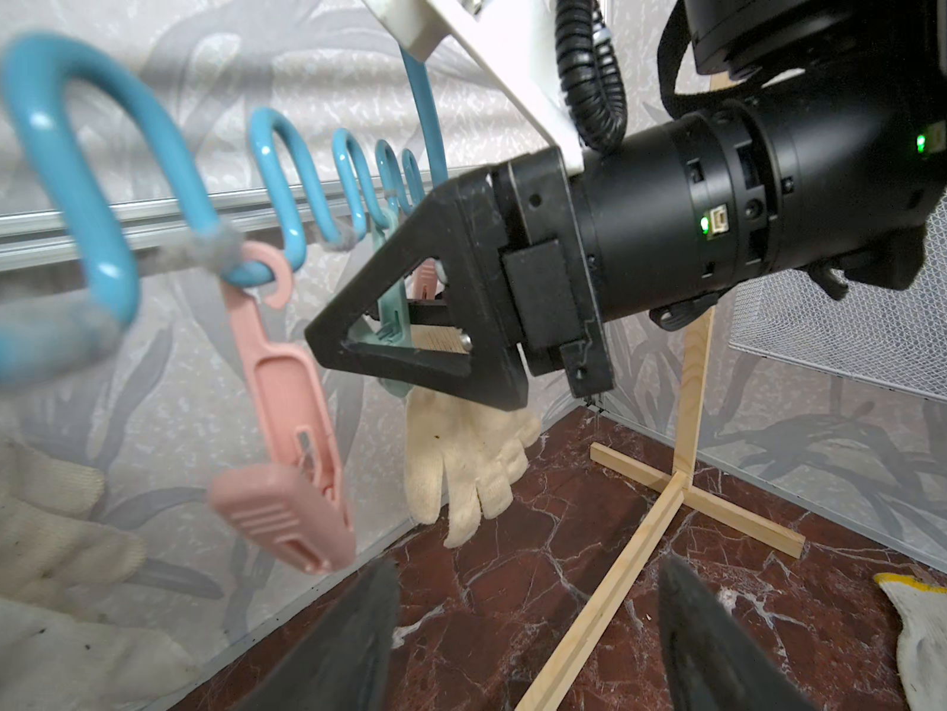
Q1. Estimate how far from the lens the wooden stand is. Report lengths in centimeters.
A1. 32.1

